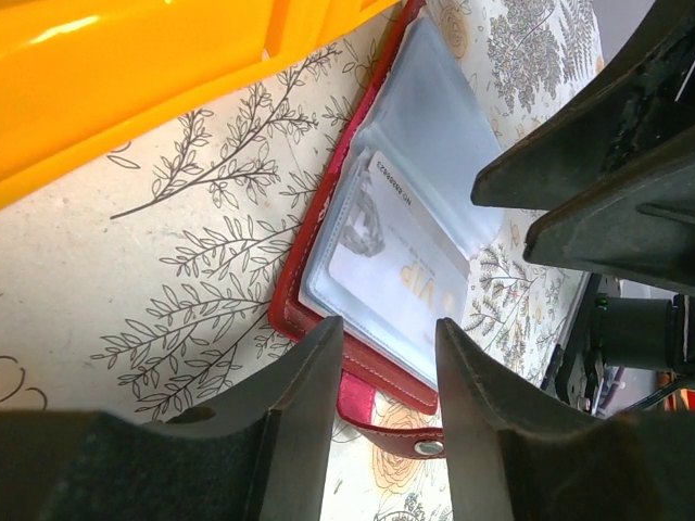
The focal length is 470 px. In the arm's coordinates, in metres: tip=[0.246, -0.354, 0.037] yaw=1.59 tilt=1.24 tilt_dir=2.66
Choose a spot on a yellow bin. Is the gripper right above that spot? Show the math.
Yellow bin: pixel (66, 75)
Where the gripper would land: (325, 322)
Gap right in the picture ~ -0.096 m
Gap up in the picture ~ 0.038 m
Picture right, in the arm's axes = (cos(yaw), sin(yaw)) = (cos(1.59), sin(1.59)) = (-0.019, 1.000)
Picture up, in the arm's axes = (-sin(yaw), cos(yaw)) = (-1.000, -0.019)
Move = gap right * picture right + gap up * picture up = -0.096 * (-0.019, 1.000) + 0.038 * (-1.000, -0.019) = (-0.036, -0.097) m
Goal = tip + move = (0.246, -0.354) + (-0.036, -0.097) = (0.210, -0.451) m
Distance to move = sqrt((-0.036)**2 + (-0.097)**2) = 0.103 m
Lined up (within 0.02 m)? 0.103 >= 0.02, so no
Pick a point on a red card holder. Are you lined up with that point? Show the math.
Red card holder: pixel (373, 373)
Where the gripper would land: (325, 322)
Gap right in the picture ~ 0.018 m
Gap up in the picture ~ -0.018 m
Picture right, in the arm's axes = (cos(yaw), sin(yaw)) = (cos(1.59), sin(1.59)) = (-0.019, 1.000)
Picture up, in the arm's axes = (-sin(yaw), cos(yaw)) = (-1.000, -0.019)
Move = gap right * picture right + gap up * picture up = 0.018 * (-0.019, 1.000) + (-0.018) * (-1.000, -0.019) = (0.018, 0.018) m
Goal = tip + move = (0.246, -0.354) + (0.018, 0.018) = (0.264, -0.336) m
Distance to move = sqrt(0.018**2 + 0.018**2) = 0.025 m
Lined up (within 0.02 m)? 0.025 >= 0.02, so no
